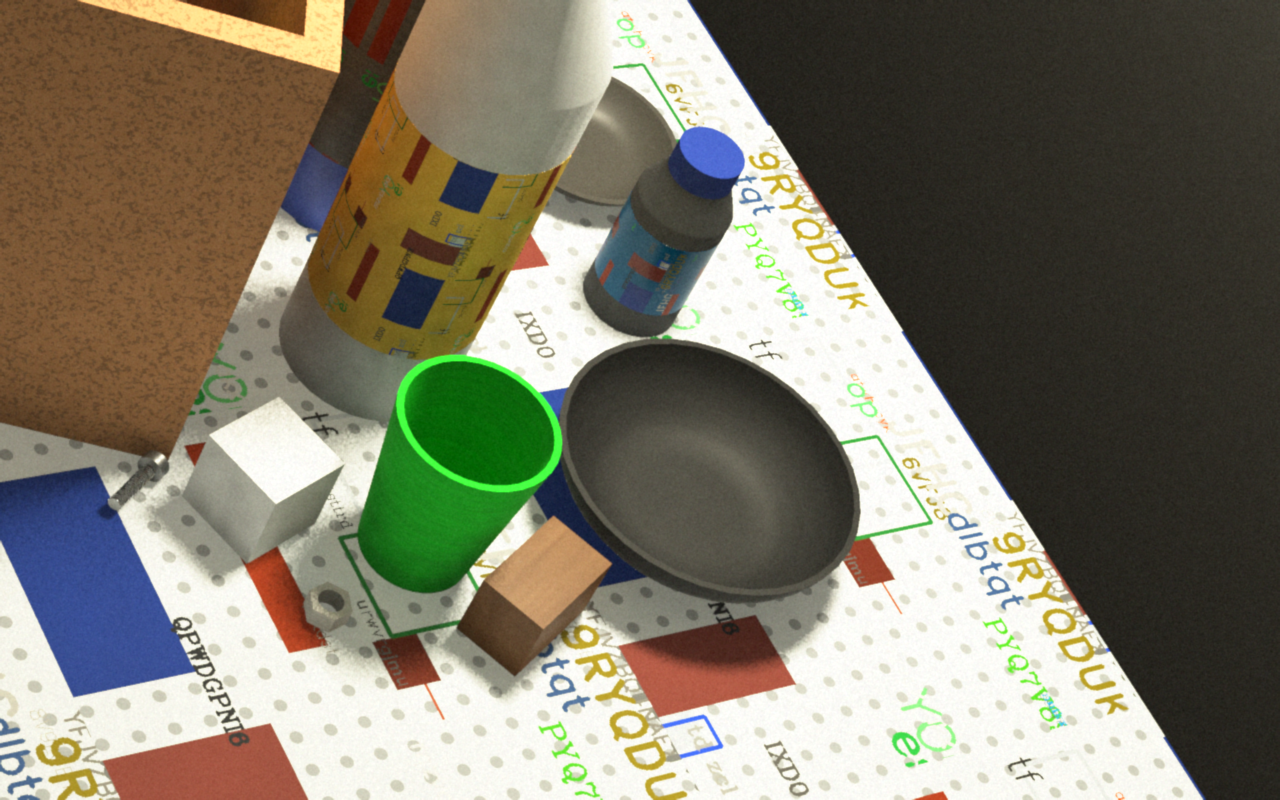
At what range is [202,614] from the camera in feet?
4.154

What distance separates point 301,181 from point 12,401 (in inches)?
7.35

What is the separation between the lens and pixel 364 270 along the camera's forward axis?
4.300ft

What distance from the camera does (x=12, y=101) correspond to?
1.165 metres

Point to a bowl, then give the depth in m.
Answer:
(707, 471), 1.412 m

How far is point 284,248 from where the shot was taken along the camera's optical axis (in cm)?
140.9

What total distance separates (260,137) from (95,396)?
6.08 inches

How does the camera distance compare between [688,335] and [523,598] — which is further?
[688,335]

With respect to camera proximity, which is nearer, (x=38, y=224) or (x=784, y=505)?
(x=38, y=224)

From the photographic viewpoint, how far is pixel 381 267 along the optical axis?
1.305 metres

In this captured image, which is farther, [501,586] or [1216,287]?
[1216,287]

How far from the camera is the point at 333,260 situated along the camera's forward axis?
52.11 inches

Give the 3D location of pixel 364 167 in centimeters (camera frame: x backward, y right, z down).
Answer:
(-129.5, -10.7, -9.0)

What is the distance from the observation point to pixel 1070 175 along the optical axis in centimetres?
178.4

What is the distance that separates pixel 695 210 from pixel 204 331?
247 millimetres

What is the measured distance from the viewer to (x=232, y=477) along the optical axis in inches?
50.18

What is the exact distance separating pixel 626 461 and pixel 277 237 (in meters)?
0.176

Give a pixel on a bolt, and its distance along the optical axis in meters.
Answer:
[146,472], 1.290 meters

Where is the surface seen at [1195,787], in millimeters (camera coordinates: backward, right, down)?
(-1407, 235, 164)
